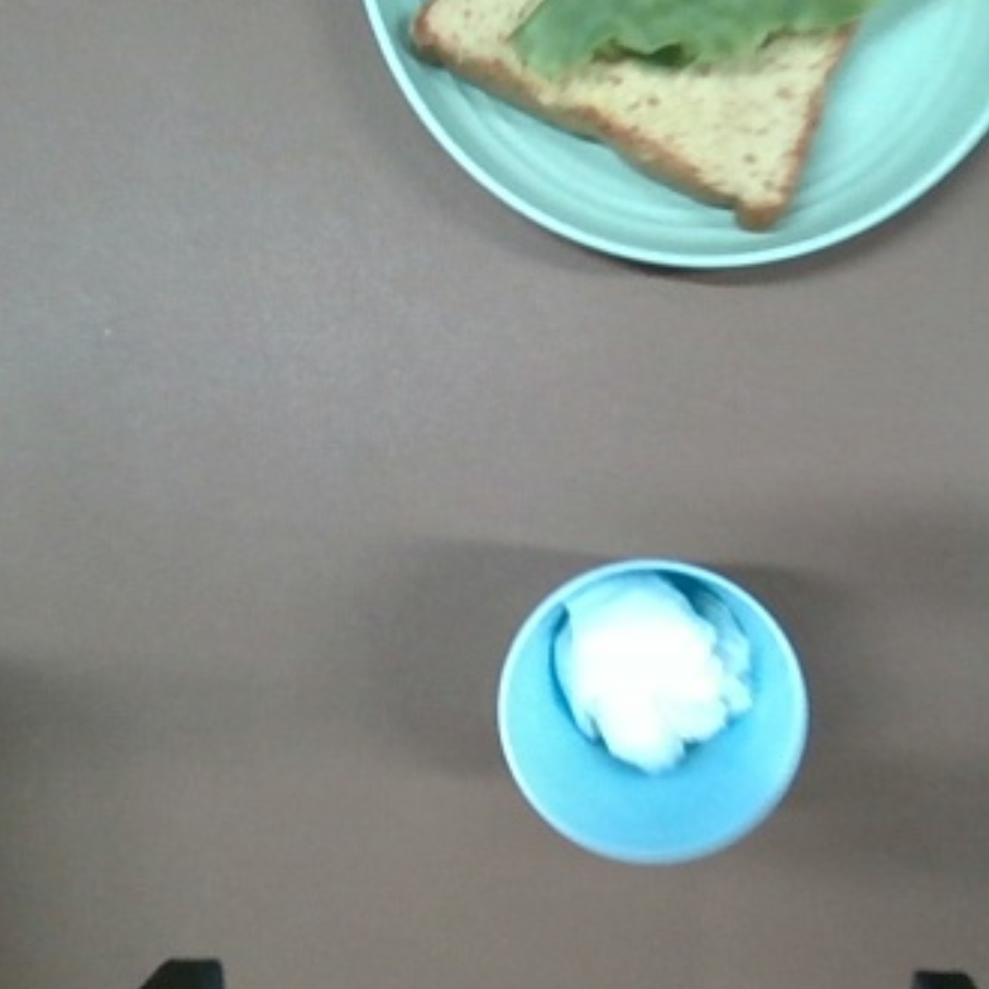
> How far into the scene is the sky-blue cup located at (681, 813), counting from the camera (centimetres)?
32.0
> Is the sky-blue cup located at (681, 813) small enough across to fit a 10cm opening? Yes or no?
yes
